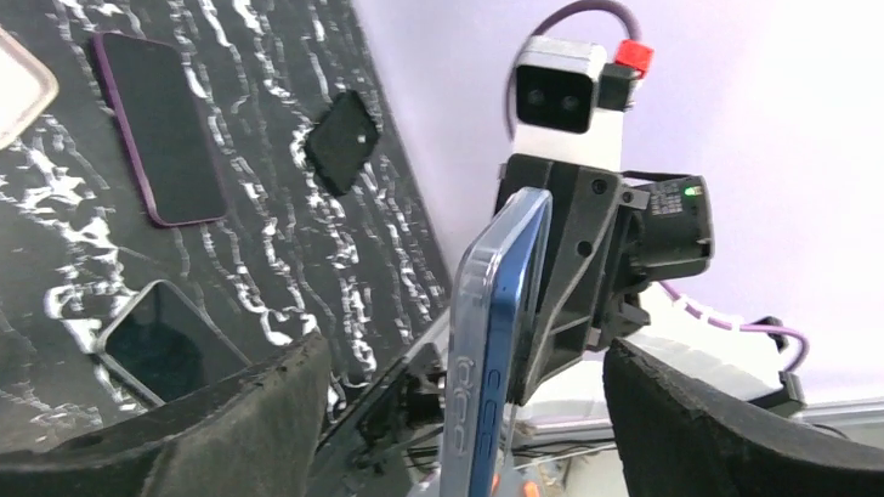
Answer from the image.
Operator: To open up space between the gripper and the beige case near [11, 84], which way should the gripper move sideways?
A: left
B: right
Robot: B
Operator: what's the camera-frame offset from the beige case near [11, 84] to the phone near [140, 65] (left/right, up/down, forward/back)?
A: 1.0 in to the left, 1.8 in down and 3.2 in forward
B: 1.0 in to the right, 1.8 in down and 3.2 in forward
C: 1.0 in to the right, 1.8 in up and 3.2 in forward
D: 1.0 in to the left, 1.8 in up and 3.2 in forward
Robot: C
